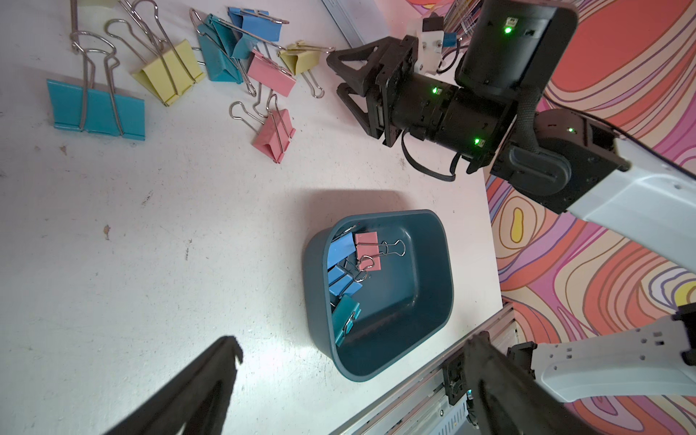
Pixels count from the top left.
To pan the camera from the yellow clip @ (x=301, y=59) toward the teal binder clip @ (x=90, y=111), which way should it not turn, right or left?
Answer:
right
Measuring the gap starting at the gripper and ending at the yellow clip @ (x=301, y=59), which direction would the ruler point, from the camera's view, right or left?
Answer:
left
Rebuilding this photo as paper cutout layers, should the yellow clip @ (x=301, y=59) be placed behind the teal binder clip @ (x=90, y=111)?
Answer:
yes
Annotating this image, I draw a line starting at the gripper and ending at the teal binder clip @ (x=90, y=111). Does it head right or left?
Answer:
left
If you ran a tape measure from the lens to each object, which of the teal binder clip @ (x=90, y=111) or the yellow clip @ (x=301, y=59) would give the larger reading?
Answer:
the yellow clip
